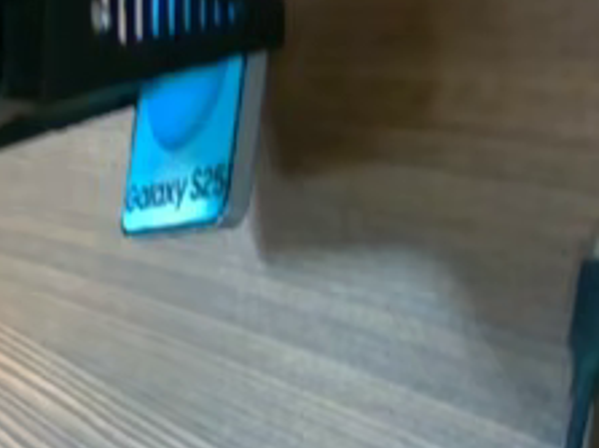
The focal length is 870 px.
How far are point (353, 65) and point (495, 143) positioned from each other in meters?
0.056

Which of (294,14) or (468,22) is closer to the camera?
(468,22)

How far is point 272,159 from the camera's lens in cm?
29.7

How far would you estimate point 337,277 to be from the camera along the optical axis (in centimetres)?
27.7

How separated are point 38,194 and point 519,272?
24.8 cm

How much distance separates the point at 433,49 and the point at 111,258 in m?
0.171

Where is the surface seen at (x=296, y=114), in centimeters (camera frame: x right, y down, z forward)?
(-0.2, -3.6, 28.9)

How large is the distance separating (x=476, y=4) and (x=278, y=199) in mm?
90

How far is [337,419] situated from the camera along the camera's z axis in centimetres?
27.6

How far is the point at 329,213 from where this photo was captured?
279mm

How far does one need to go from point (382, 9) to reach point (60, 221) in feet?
0.628

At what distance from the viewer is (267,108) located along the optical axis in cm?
29.9

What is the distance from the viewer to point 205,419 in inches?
12.53

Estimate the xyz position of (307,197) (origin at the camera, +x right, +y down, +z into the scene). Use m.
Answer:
(0.002, -0.009, 0.286)

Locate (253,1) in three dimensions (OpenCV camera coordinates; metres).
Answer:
(-0.013, -0.059, 0.233)

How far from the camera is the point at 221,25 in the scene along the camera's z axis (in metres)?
0.226

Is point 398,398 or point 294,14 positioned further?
point 294,14

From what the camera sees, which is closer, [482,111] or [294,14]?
[482,111]

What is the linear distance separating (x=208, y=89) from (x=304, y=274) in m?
0.069

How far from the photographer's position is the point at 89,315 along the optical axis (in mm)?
372

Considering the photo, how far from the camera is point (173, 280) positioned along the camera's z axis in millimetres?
333
